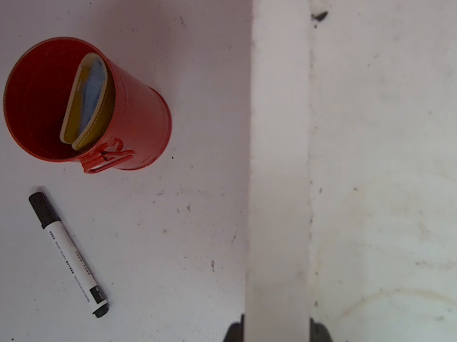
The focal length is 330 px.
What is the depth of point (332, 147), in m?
0.104
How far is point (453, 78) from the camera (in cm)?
10.5
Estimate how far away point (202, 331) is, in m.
0.343
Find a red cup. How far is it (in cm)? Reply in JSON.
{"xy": [130, 145], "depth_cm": 29.5}
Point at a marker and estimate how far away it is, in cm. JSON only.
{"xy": [94, 295], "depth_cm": 34.8}
